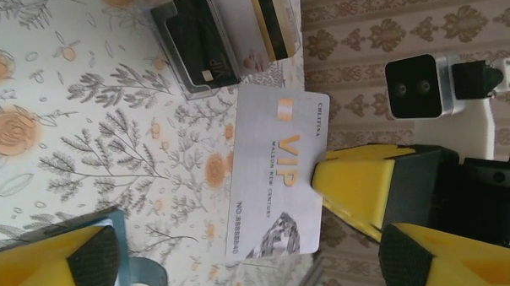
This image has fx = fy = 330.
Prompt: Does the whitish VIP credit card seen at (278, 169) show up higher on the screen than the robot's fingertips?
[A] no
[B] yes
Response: [B] yes

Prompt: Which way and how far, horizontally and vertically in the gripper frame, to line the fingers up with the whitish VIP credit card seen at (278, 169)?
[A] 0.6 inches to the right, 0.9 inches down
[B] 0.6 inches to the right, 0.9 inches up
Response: [A] 0.6 inches to the right, 0.9 inches down

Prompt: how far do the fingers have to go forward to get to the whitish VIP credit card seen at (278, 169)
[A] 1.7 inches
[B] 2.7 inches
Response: [B] 2.7 inches

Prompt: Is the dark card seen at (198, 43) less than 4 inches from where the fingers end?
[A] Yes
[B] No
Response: [B] No

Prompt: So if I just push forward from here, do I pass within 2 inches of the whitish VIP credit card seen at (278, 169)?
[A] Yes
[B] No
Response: [A] Yes

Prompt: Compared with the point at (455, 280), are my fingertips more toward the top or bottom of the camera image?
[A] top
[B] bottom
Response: [A] top

